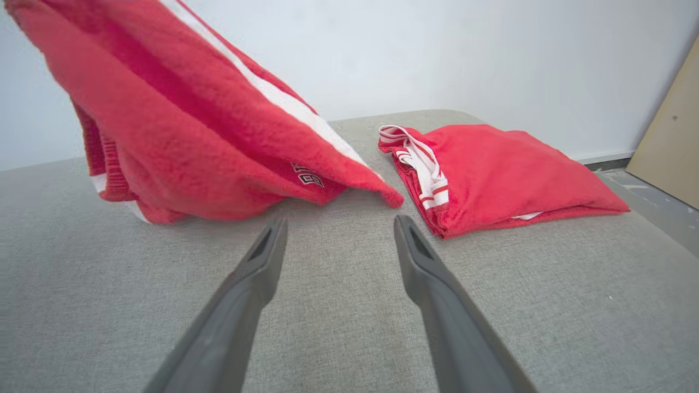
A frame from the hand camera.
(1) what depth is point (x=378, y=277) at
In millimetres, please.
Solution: About 204 millimetres.
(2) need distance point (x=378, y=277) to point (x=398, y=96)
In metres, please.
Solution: About 0.548 metres.
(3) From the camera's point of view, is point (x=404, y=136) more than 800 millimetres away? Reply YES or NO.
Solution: NO.
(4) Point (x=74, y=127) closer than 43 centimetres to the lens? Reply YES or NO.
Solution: NO.
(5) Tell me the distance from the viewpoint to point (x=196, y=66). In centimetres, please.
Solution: About 15.8 centimetres.
